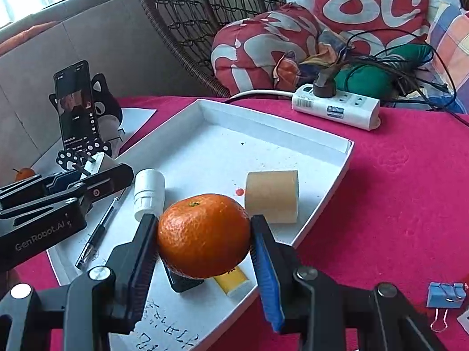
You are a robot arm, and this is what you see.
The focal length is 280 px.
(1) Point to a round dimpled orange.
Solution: (204, 235)
